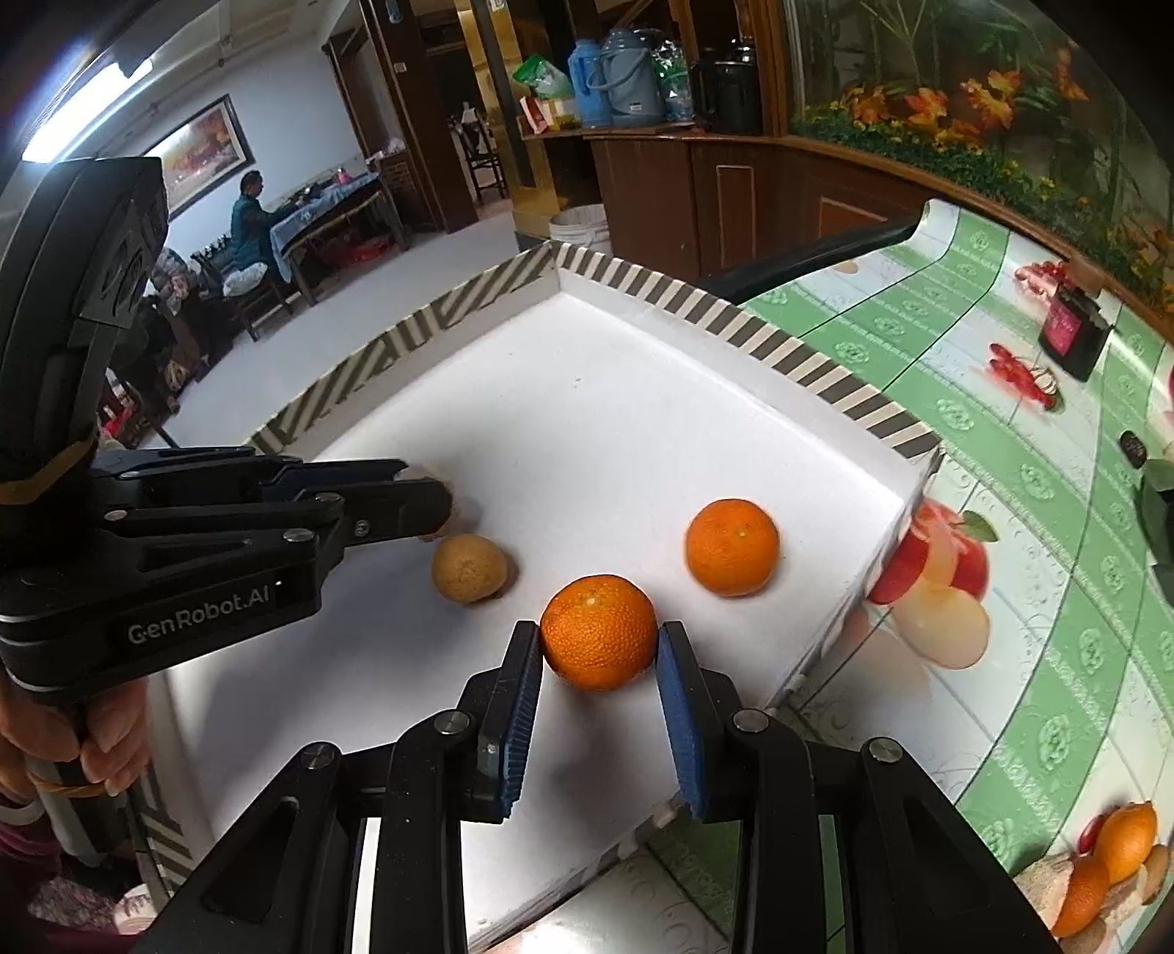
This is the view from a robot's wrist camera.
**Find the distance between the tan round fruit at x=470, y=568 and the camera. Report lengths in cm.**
14 cm

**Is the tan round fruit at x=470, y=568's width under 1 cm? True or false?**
false

